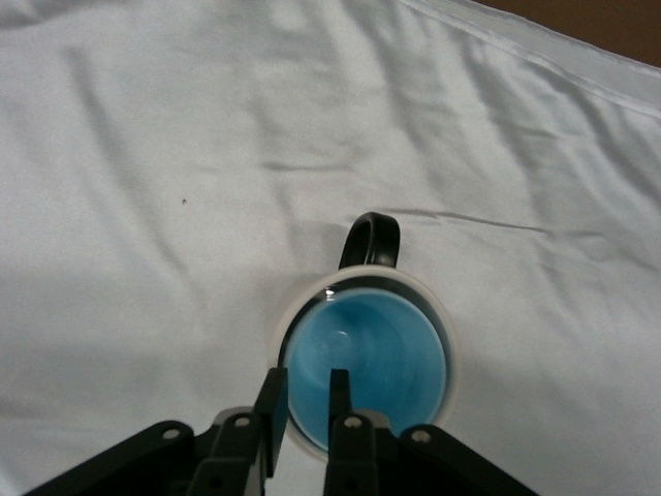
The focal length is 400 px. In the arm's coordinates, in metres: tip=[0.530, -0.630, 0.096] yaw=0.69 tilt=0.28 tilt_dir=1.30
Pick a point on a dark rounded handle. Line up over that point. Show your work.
Dark rounded handle: at (373, 240)
Spot straight below the gripper: (298, 385)
Offset right in the image ~ 0.042 m
Offset up in the image ~ 0.072 m
Image right, in the arm's axes = (cos(yaw), sin(yaw)) = (cos(0.69), sin(0.69)) = (0.771, 0.637)
Image up, in the arm's axes = (-sin(yaw), cos(yaw)) = (-0.637, 0.771)
Move = offset right * image right + offset up * image up = 0.042 * (0.771, 0.637) + 0.072 * (-0.637, 0.771) = (-0.013, 0.082) m
New position = tip + move = (0.530, -0.630) + (-0.013, 0.082) = (0.517, -0.548) m
Length of the move = sqrt((-0.013)**2 + 0.082**2) = 0.083 m
Lined up already (within 0.02 m)? 0.083 >= 0.02, so no
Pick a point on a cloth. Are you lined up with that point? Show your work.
Cloth: at (198, 147)
Spot straight below the gripper: (298, 385)
Offset right in the image ~ -0.054 m
Offset up in the image ~ 0.138 m
Image right, in the arm's axes = (cos(yaw), sin(yaw)) = (cos(0.69), sin(0.69)) = (0.771, 0.637)
Image up, in the arm's axes = (-sin(yaw), cos(yaw)) = (-0.637, 0.771)
Move = offset right * image right + offset up * image up = -0.054 * (0.771, 0.637) + 0.138 * (-0.637, 0.771) = (-0.130, 0.072) m
New position = tip + move = (0.530, -0.630) + (-0.130, 0.072) = (0.400, -0.558) m
Length of the move = sqrt((-0.130)**2 + 0.072**2) = 0.149 m
Lined up (within 0.02 m)? 0.149 >= 0.02, so no
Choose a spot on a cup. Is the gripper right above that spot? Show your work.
Cup: at (366, 319)
Spot straight below the gripper: (298, 385)
Offset right in the image ~ 0.043 m
Offset up in the image ~ 0.028 m
Image right, in the arm's axes = (cos(yaw), sin(yaw)) = (cos(0.69), sin(0.69)) = (0.771, 0.637)
Image up, in the arm's axes = (-sin(yaw), cos(yaw)) = (-0.637, 0.771)
Move = offset right * image right + offset up * image up = 0.043 * (0.771, 0.637) + 0.028 * (-0.637, 0.771) = (0.015, 0.049) m
New position = tip + move = (0.530, -0.630) + (0.015, 0.049) = (0.545, -0.581) m
Length of the move = sqrt(0.015**2 + 0.049**2) = 0.051 m
Lined up (within 0.02 m)? 0.051 >= 0.02, so no
